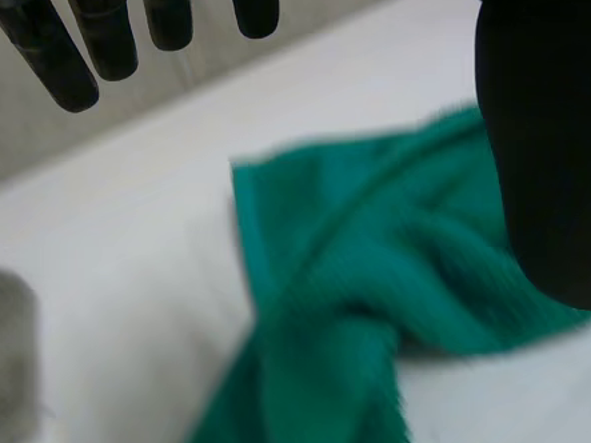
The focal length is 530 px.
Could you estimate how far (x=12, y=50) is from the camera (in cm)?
51.5

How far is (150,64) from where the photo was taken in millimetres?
609

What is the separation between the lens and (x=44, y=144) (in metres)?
0.566

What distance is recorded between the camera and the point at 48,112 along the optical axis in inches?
21.96
